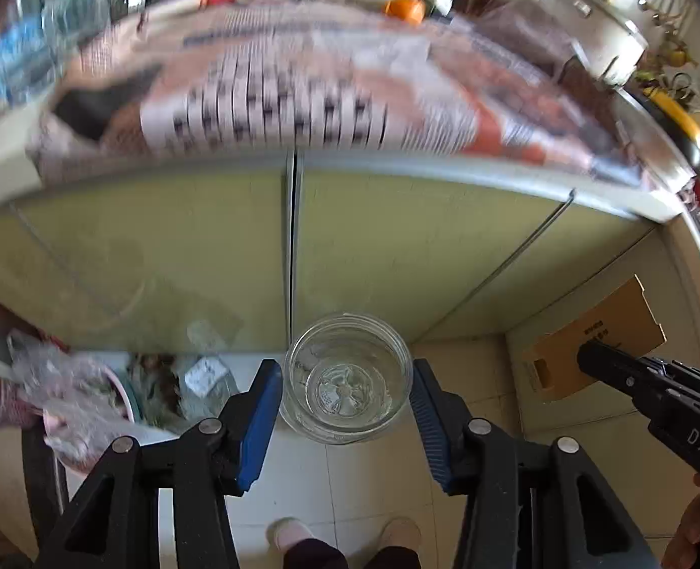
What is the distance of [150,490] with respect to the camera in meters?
0.059

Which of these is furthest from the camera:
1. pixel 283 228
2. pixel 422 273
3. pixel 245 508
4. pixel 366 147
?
pixel 245 508

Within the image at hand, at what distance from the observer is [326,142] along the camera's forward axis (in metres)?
0.202

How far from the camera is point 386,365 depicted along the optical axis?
145 mm

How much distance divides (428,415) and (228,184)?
240 millimetres

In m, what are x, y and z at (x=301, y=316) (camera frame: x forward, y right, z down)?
(0.563, -0.088, 0.059)

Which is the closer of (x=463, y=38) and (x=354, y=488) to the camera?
(x=463, y=38)

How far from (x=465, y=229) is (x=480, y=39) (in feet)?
1.120

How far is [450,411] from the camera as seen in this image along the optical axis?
8.5 cm

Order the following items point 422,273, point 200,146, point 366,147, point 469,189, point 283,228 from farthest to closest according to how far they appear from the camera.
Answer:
point 422,273 → point 283,228 → point 469,189 → point 366,147 → point 200,146

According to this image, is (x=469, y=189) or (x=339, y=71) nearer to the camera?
(x=339, y=71)

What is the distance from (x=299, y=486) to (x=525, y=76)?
37.72 inches

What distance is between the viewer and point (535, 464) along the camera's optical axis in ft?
0.200

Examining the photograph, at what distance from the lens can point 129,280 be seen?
0.359 metres

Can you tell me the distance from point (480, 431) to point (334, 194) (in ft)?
0.815

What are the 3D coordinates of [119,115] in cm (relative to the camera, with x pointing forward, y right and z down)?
(14.0, -15.2, -11.4)

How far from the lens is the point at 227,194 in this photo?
0.845ft

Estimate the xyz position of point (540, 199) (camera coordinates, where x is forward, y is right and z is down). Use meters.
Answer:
(0.309, 0.225, -0.101)

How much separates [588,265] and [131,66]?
764mm

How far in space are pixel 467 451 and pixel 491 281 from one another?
497 millimetres

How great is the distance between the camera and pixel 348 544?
2.028 ft

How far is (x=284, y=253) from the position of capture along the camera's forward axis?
0.365 m

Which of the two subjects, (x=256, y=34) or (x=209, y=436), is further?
(x=256, y=34)
